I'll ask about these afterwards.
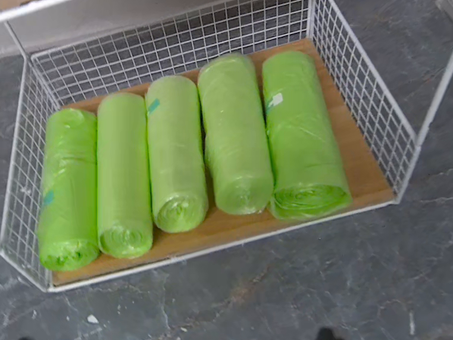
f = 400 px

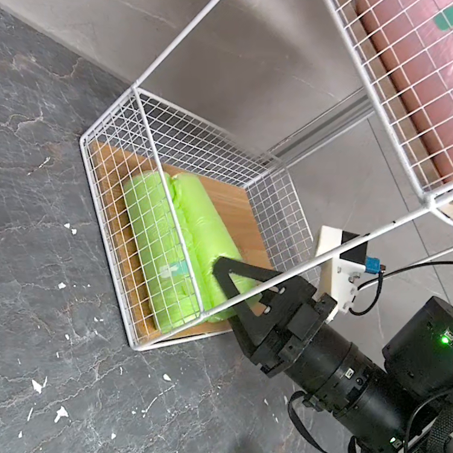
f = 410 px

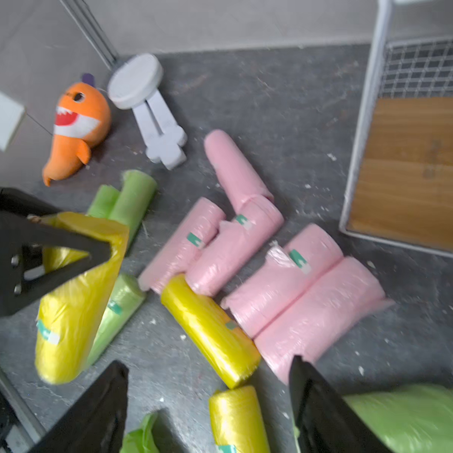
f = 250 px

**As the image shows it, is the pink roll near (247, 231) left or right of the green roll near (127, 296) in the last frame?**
right

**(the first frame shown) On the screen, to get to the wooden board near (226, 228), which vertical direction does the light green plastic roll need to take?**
down

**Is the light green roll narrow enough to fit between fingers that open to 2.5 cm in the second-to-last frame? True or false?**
false

